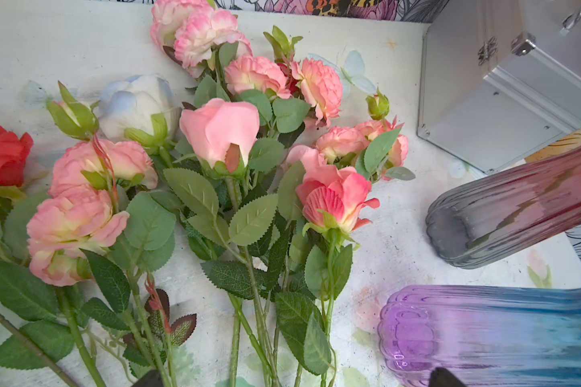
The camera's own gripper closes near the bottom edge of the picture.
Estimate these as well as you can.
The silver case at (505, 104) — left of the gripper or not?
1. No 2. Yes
1
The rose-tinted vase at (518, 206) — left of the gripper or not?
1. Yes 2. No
2
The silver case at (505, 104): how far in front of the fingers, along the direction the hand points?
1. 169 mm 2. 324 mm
2
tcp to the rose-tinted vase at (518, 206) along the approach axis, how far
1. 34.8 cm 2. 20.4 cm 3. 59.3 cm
2
